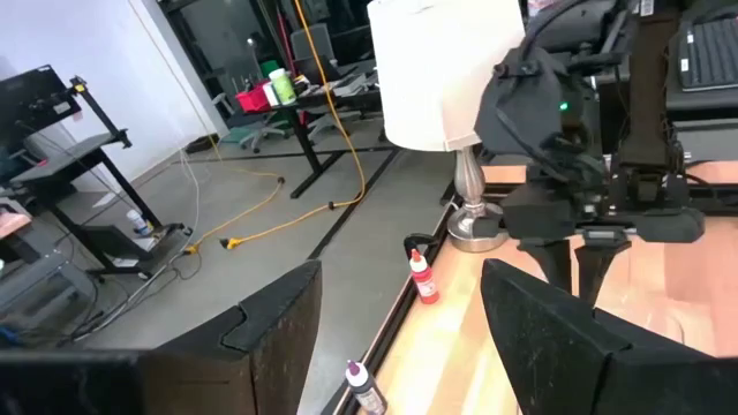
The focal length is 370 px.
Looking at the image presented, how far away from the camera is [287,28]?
12.495ft

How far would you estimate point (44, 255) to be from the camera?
2598 mm

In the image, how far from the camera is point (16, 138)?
2.433m

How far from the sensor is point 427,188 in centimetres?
275.1

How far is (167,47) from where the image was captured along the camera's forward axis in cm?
480.3

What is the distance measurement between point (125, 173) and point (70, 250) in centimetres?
186.3

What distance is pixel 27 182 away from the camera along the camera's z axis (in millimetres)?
2545

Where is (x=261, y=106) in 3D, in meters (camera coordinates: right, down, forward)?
(-0.852, -0.800, 2.849)

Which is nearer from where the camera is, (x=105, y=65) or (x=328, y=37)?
(x=328, y=37)

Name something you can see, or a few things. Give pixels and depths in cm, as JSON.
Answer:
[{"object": "red bottle", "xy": [423, 278], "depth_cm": 65.9}]

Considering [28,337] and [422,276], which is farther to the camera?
[28,337]

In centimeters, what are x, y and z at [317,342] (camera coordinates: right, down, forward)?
(-27.8, 66.9, 189.0)

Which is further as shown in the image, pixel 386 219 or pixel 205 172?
pixel 205 172

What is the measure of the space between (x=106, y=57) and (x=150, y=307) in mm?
3361

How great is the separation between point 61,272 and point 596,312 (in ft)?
11.523

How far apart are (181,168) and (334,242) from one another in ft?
11.630

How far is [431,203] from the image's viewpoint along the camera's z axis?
257.3 centimetres

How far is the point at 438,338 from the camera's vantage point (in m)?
0.624
